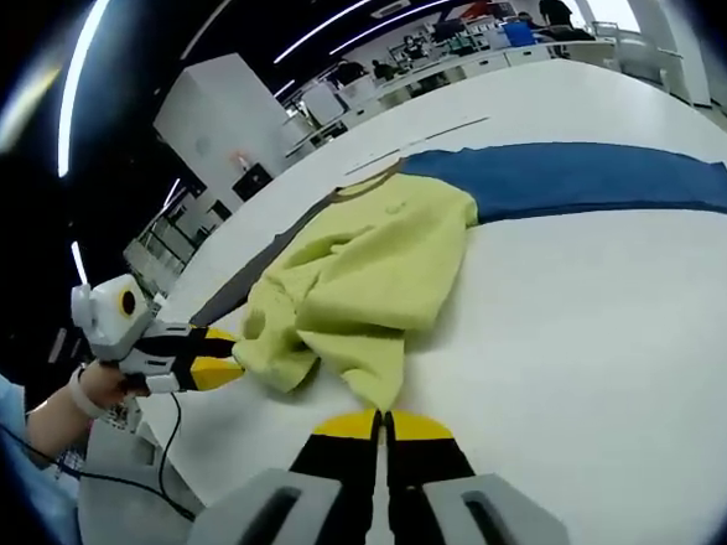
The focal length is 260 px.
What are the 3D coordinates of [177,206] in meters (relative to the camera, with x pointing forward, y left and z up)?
(4.608, 4.136, 1.533)

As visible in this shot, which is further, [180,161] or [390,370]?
[180,161]

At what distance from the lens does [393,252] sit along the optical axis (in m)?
0.188

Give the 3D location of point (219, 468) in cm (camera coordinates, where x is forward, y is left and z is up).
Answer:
(16.8, 14.2, -18.3)

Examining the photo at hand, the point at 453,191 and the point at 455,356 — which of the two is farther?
the point at 453,191

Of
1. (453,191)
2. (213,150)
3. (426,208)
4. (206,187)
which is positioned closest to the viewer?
(426,208)

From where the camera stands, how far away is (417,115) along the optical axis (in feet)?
1.863

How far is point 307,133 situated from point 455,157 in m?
2.460

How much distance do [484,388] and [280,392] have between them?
161 mm

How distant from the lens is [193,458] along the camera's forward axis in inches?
7.78

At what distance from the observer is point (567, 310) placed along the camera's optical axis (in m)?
0.108

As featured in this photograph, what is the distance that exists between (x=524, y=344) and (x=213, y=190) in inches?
135.97

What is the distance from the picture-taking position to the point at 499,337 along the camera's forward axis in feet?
0.411

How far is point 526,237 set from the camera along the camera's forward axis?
0.515 feet

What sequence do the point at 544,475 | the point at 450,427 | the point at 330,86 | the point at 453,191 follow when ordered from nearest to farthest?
the point at 544,475 → the point at 450,427 → the point at 453,191 → the point at 330,86

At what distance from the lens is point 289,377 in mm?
175

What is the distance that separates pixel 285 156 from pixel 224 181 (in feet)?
2.718

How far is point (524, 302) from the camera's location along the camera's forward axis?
129mm

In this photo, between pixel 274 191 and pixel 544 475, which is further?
pixel 274 191

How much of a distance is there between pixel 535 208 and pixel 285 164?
2922 millimetres

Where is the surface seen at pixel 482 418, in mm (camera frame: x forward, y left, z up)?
(102, -57, -70)

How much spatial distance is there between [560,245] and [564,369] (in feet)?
0.279

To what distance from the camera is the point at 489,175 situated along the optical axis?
227mm
